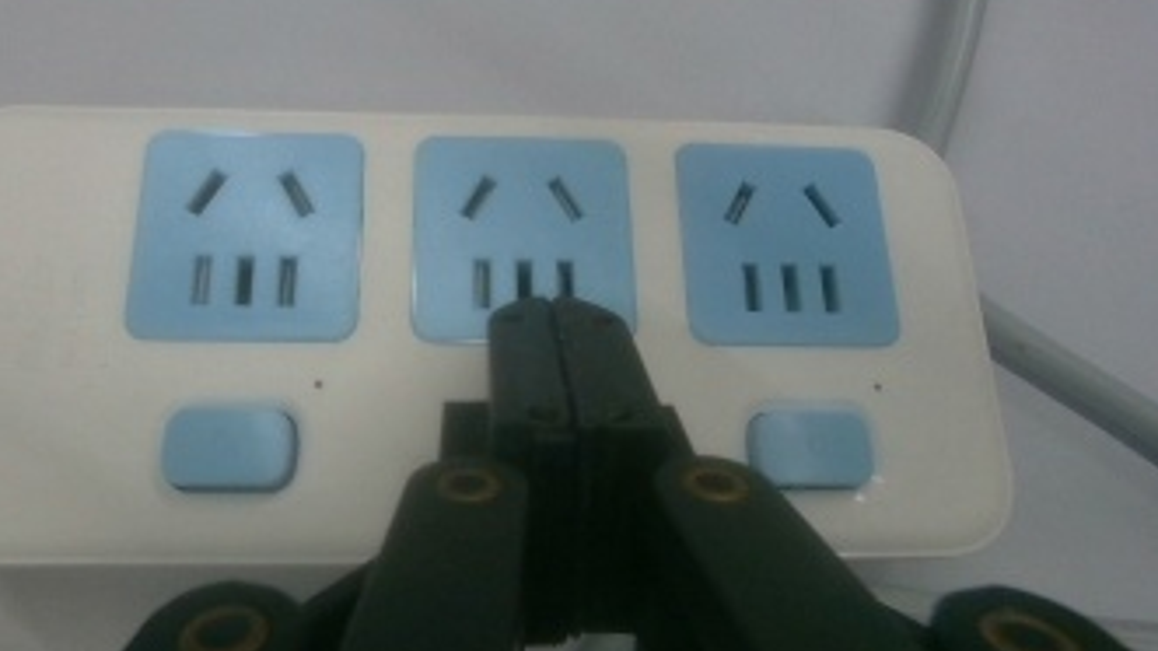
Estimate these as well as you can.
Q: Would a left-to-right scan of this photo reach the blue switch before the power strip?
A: no
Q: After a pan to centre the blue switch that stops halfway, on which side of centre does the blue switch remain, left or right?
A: left
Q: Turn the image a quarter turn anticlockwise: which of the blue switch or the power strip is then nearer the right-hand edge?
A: the blue switch
